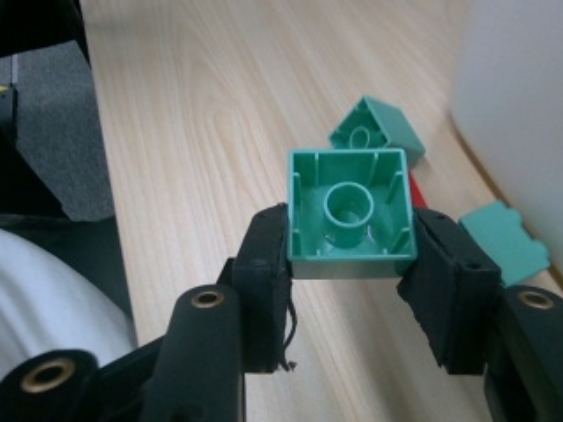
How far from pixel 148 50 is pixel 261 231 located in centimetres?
24.0

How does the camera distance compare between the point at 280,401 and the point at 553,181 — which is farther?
the point at 280,401

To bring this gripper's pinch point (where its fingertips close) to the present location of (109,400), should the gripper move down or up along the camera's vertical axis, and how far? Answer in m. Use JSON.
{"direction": "down", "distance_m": 0.023}

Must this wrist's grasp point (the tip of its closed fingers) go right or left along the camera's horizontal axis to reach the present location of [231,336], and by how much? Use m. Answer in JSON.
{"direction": "left", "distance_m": 0.026}

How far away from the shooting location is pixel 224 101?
24.1 centimetres

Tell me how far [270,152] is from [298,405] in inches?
5.06

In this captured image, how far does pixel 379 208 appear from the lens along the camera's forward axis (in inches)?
3.94

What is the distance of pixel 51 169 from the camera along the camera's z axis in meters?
1.084

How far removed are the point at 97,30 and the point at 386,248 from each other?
296 millimetres

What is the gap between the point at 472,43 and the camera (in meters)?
0.150

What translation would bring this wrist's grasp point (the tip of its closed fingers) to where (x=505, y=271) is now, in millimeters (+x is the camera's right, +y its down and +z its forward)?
(64, 16, 23)

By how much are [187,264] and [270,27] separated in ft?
0.575

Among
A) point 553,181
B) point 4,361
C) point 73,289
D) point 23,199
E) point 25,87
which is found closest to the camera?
point 553,181

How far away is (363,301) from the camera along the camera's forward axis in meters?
0.169

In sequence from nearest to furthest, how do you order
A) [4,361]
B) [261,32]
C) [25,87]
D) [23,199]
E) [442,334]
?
[442,334]
[4,361]
[261,32]
[23,199]
[25,87]

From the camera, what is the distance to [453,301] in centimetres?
7.0

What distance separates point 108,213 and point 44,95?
1.720 feet

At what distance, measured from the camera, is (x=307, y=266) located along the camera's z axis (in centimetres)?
9.1

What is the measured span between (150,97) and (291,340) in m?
0.179

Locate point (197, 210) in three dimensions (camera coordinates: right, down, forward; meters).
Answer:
(-0.044, 0.000, 0.207)

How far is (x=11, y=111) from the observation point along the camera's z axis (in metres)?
1.217

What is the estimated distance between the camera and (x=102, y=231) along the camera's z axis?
12.56 inches

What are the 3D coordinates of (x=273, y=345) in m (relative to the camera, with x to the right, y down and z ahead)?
(-0.001, 0.026, 0.074)

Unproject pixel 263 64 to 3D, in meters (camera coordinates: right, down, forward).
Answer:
(-0.011, -0.096, 0.251)

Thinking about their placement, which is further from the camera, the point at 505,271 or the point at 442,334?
the point at 505,271

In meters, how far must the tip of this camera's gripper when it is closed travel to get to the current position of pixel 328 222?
0.021
